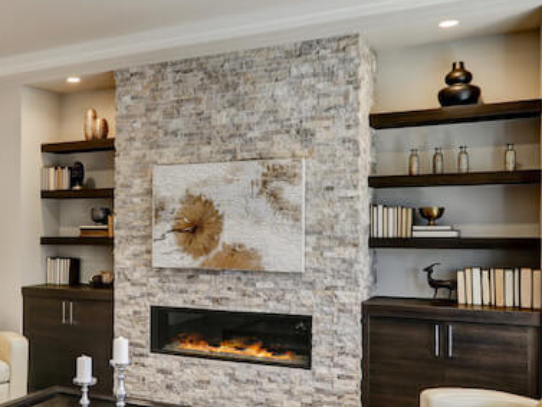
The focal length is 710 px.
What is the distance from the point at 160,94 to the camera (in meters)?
5.12

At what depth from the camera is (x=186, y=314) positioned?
204 inches

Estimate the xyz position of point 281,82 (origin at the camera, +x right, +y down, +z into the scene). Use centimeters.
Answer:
(4, -79, 482)

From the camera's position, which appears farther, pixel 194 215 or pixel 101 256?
pixel 101 256

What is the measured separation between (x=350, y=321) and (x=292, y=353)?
511mm

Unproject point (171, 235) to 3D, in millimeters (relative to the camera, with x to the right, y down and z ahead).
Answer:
(-714, 224, 5005)

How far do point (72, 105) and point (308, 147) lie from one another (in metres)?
2.44

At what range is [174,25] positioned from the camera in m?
5.00

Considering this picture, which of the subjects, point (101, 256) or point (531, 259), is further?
point (101, 256)

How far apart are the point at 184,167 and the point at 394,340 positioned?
5.81 ft

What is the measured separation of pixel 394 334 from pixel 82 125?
3.14m

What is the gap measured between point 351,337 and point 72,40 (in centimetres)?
291

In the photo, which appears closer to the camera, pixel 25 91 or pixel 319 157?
pixel 319 157

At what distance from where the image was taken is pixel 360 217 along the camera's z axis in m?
4.65

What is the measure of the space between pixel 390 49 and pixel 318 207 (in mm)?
1279

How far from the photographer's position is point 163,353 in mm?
5080

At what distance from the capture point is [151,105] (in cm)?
514

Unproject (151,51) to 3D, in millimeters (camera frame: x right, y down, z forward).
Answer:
(-877, -1109, 5125)

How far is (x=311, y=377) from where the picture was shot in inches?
185

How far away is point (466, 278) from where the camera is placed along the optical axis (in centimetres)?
463

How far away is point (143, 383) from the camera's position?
5.11 m
